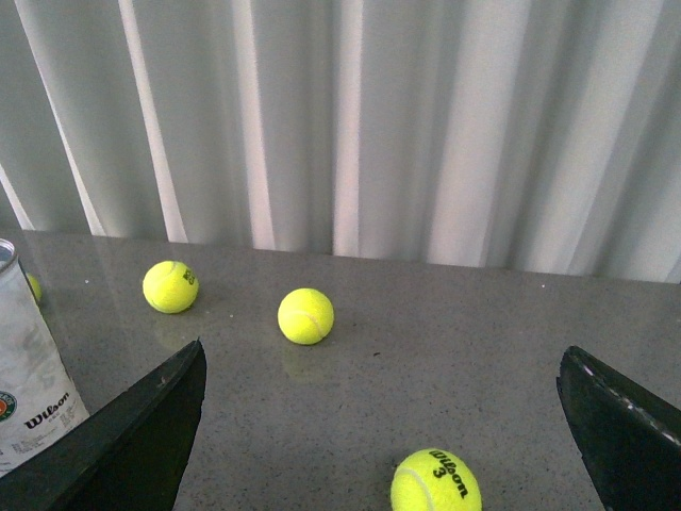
* **the tennis ball at (x=431, y=481) forward distance from tips along the gripper's pointing direction:** 10.7 cm
* **the tennis ball at (x=431, y=481) lateral position vs fingertips:** 5.7 cm to the right
* **Up/down to aim the fingers at the tennis ball at (x=431, y=481) (camera frame):** down
